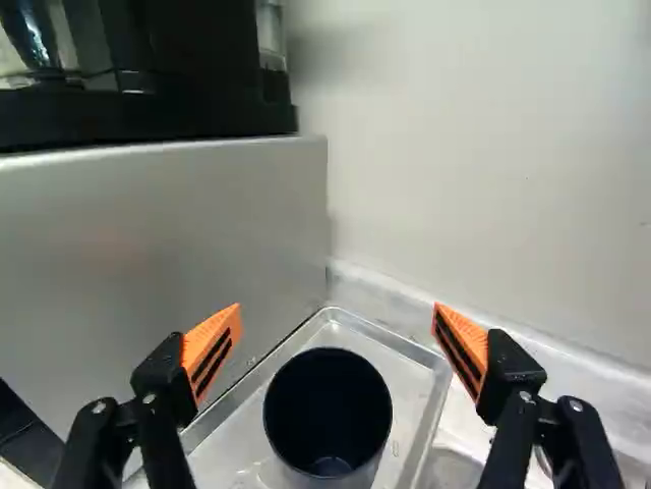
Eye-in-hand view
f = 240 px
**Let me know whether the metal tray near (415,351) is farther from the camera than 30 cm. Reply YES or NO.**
YES

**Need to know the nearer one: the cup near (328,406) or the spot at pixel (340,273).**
The cup near (328,406) is closest.

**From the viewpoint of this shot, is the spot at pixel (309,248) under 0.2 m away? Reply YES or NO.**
NO

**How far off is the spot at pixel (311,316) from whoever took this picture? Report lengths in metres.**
Its depth is about 0.445 m.

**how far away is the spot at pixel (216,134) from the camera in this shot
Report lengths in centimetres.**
Estimated at 23.3 cm.

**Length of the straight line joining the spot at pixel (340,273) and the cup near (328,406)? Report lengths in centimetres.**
They're about 26.6 cm apart.

